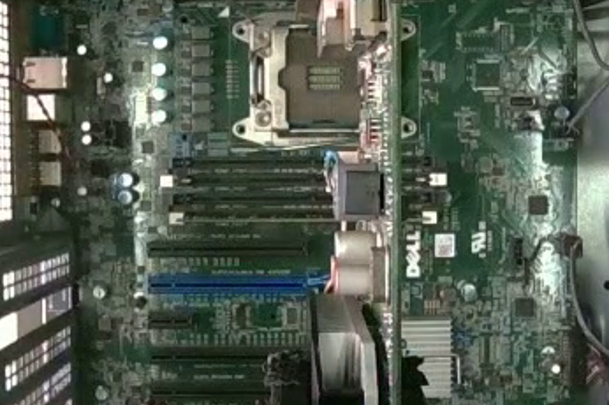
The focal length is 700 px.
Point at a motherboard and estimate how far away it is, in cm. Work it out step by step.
Position in the image: (210, 122)
Edge pixels: (39, 181), (572, 183)
Size in pixels = √((572 − 39)² + (183 − 181)²) = 533 px
True size ≈ 29.7 cm
Depth = focal length × true size ÷ size in pixels = 700 × 29.7 ÷ 533 = 39.0 cm
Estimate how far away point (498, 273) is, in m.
0.392
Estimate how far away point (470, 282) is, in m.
0.393
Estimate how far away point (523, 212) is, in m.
0.391
